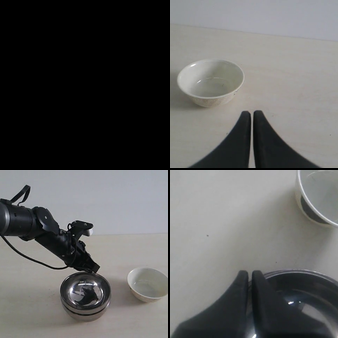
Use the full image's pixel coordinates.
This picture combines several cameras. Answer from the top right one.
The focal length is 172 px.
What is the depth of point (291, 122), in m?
0.337
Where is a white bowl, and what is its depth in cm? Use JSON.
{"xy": [211, 82], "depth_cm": 39.9}
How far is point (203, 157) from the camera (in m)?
0.268
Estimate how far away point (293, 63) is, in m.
0.521
